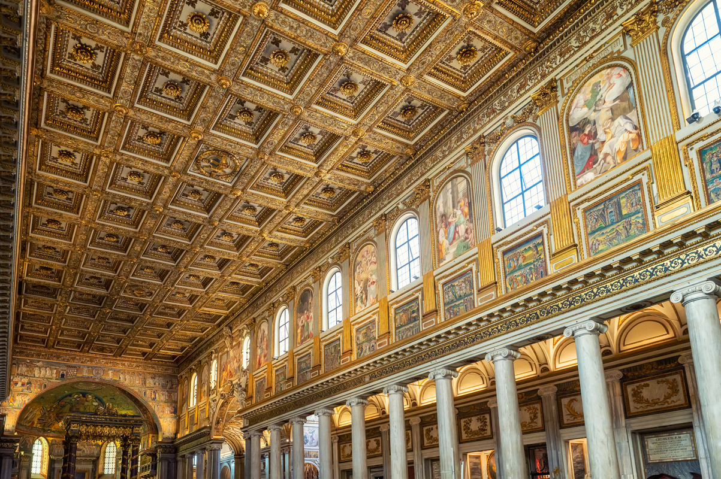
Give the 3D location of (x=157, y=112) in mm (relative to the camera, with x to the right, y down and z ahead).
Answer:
(-5324, -3337, 16781)

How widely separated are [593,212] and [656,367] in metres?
4.80

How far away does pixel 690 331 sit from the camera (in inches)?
425

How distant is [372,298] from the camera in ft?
66.7

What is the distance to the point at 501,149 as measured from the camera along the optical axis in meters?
16.0

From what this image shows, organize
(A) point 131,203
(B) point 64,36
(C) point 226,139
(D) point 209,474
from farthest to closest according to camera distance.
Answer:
(D) point 209,474, (A) point 131,203, (C) point 226,139, (B) point 64,36

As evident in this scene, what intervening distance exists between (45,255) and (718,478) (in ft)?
79.5

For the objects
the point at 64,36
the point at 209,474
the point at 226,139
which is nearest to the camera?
the point at 64,36

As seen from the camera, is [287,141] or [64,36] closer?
[64,36]

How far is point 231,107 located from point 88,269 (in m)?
13.5

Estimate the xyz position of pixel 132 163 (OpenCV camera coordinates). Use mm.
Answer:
(-6752, -2260, 18938)

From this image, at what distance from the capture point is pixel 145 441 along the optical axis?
40.2 meters

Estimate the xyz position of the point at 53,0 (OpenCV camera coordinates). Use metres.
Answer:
(-6.22, -4.83, 12.95)

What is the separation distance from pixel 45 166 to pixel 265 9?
32.7 feet

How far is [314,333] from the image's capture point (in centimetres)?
2377

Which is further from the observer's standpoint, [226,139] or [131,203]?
[131,203]

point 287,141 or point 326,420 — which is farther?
point 326,420

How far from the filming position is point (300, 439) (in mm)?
23469

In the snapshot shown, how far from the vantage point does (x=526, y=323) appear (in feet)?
46.1

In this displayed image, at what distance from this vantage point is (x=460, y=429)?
20812 millimetres

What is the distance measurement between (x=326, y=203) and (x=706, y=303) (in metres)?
13.8

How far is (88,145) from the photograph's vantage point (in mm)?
18031

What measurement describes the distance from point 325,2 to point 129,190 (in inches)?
414
